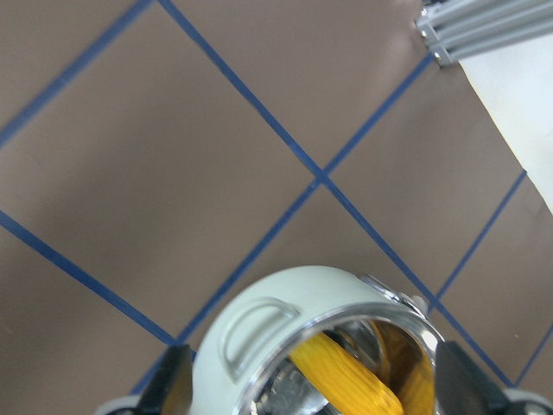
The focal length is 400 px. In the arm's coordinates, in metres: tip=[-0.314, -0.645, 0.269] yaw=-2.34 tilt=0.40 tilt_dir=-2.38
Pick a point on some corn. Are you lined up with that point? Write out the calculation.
Corn: at (350, 386)
Going straight down, the gripper lands at: (188, 237)
Error right in the picture ≈ 0.132 m
Error up in the picture ≈ -0.141 m
Picture right, in the arm's axes = (cos(yaw), sin(yaw)) = (cos(-2.34), sin(-2.34)) = (-0.696, -0.718)
Picture up, in the arm's axes = (-sin(yaw), cos(yaw)) = (0.718, -0.696)
Move = error right · picture right + error up · picture up = 0.132 · (-0.696, -0.718) + (-0.141) · (0.718, -0.696) = (-0.193, 0.003) m
Goal = tip + move = (-0.314, -0.645) + (-0.193, 0.003) = (-0.507, -0.642) m
Distance to move = √((-0.193)² + 0.003²) = 0.193 m
Lined up (within 0.02 m)? 0.193 ≥ 0.02, so no
